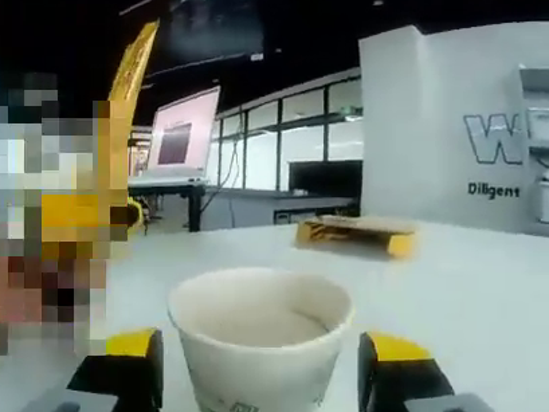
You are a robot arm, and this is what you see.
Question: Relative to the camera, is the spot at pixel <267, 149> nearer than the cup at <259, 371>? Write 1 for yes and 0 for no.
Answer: 0

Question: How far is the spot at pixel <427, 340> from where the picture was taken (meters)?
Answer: 0.20 meters

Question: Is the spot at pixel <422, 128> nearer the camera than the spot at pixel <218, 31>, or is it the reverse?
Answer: the spot at pixel <218, 31>

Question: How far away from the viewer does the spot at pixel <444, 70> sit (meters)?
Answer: 2.20 meters

